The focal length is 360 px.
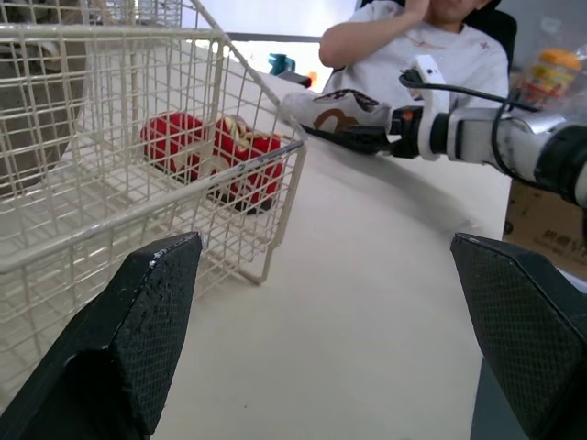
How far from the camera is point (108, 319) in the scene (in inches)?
2.31

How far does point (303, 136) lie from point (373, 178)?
0.870ft

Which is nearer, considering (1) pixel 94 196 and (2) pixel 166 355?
(2) pixel 166 355

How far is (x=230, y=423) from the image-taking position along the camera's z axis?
0.174m

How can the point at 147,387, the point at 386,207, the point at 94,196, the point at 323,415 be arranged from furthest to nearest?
the point at 386,207
the point at 94,196
the point at 323,415
the point at 147,387

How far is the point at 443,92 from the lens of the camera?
422 millimetres

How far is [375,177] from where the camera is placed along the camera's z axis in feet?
1.473

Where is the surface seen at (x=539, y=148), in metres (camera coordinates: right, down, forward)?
(0.225, -0.066, 0.327)

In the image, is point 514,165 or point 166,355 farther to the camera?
point 514,165

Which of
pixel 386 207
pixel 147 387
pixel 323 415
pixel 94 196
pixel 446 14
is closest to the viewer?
pixel 147 387

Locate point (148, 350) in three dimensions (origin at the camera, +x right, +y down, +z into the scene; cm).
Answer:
(-2.7, 2.4, 6.6)

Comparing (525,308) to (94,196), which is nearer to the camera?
(525,308)

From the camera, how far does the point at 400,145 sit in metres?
0.453

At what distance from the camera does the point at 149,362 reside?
0.218ft

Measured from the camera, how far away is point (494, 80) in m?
0.827

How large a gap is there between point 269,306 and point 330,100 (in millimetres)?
338

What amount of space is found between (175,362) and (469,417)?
0.655 feet

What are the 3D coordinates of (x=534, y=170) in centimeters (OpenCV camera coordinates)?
(22.4, -4.7, 33.4)

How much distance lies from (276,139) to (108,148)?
0.143m

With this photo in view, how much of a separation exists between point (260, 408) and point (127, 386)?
0.142 m

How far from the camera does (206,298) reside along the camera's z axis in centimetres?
23.5

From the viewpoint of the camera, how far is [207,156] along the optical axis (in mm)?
299

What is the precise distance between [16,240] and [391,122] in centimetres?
40.3
